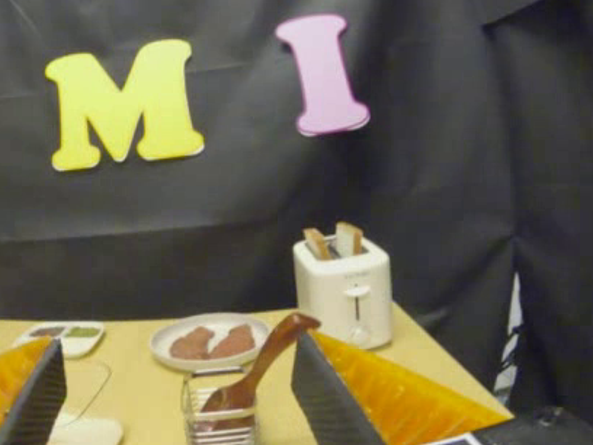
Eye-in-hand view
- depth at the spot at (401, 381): 129mm
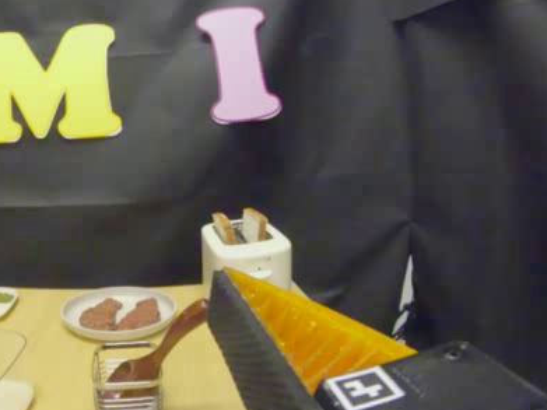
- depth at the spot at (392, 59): 1079mm
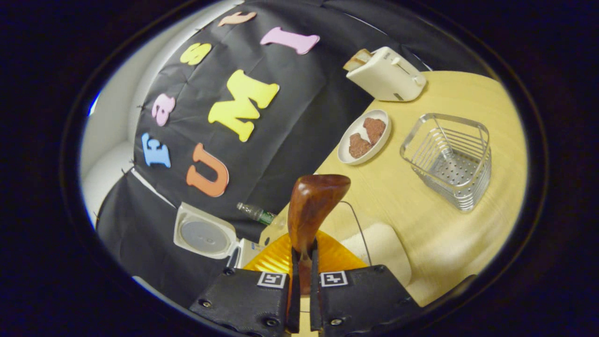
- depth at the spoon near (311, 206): 83mm
